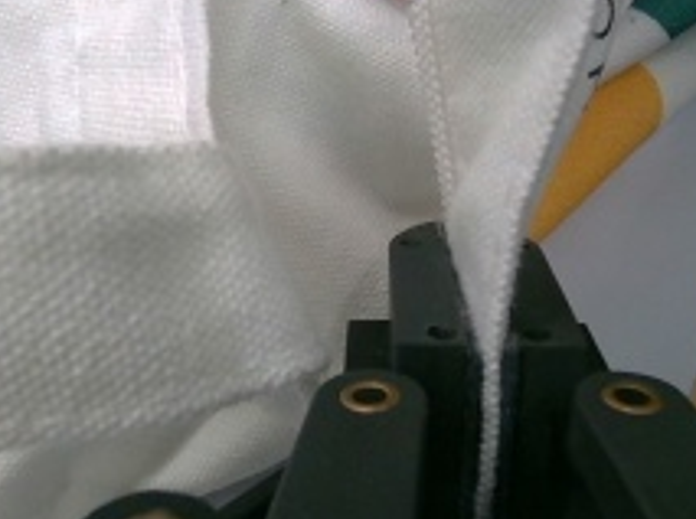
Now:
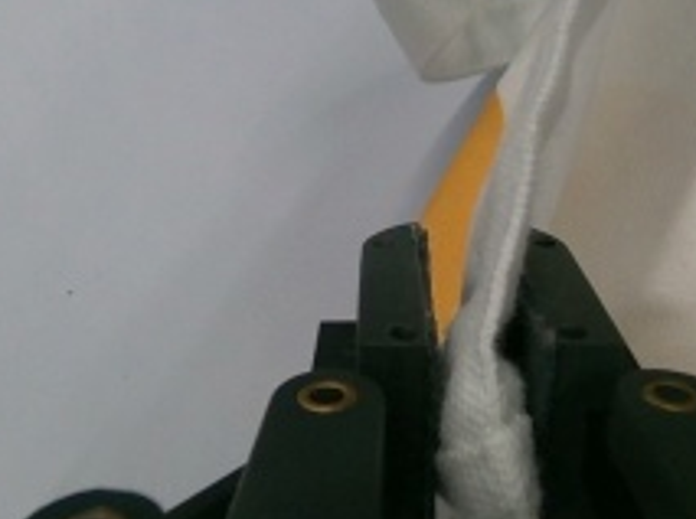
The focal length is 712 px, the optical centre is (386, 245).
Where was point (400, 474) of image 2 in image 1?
on the gripper
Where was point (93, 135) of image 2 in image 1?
out of view
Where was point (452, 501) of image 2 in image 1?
on the gripper
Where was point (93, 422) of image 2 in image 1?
out of view
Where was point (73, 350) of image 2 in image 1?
out of view
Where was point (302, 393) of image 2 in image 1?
on the gripper
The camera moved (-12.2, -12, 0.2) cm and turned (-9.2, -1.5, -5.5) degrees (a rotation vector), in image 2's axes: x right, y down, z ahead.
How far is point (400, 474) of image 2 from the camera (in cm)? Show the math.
Match in image 1: it moves with the camera, so can't triangulate
Depth by eye ≈ 8.1 cm
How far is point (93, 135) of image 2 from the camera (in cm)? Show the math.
Match in image 1: out of view, so can't triangulate
Depth by eye ≈ 26.5 cm
